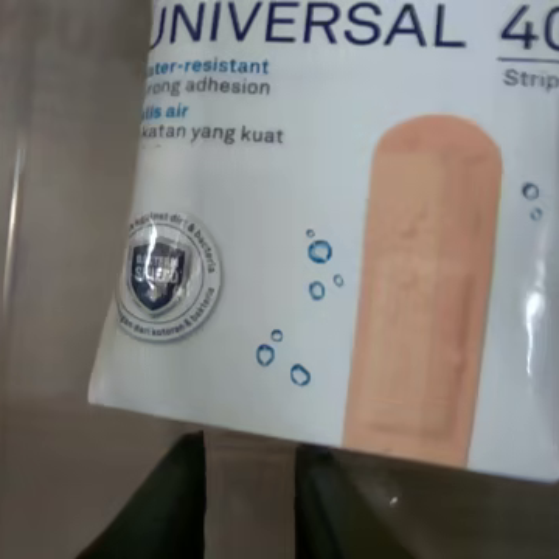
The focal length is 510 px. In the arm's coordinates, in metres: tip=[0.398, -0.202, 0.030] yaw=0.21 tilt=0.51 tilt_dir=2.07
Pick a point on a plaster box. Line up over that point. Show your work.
Plaster box: at (347, 233)
Spot straight below the gripper: (272, 414)
Offset right in the picture ≈ 0.017 m
Offset up in the picture ≈ 0.041 m
Picture right, in the arm's axes = (cos(yaw), sin(yaw)) = (cos(0.21), sin(0.21)) = (0.978, 0.208)
Picture up, in the arm's axes = (-sin(yaw), cos(yaw)) = (-0.208, 0.978)
Move = offset right × picture right + offset up × picture up = 0.017 × (0.978, 0.208) + 0.041 × (-0.208, 0.978) = (0.008, 0.044) m
Target = tip + move = (0.398, -0.202) + (0.008, 0.044) = (0.406, -0.158) m
Distance to move = √(0.008² + 0.044²) = 0.045 m
Lined up before the move (within 0.02 m)? 0.045 ≥ 0.02, so no
